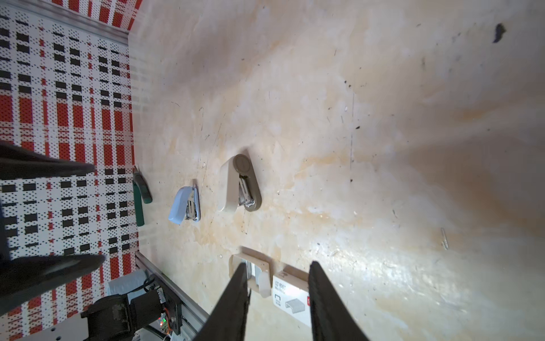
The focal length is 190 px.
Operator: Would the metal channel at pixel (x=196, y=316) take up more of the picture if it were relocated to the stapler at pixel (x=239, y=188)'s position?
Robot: Yes
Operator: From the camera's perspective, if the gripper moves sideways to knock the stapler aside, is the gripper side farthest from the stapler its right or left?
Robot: Right
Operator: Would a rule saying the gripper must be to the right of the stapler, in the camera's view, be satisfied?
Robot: Yes
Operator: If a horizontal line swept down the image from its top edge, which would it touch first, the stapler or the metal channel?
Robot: The stapler
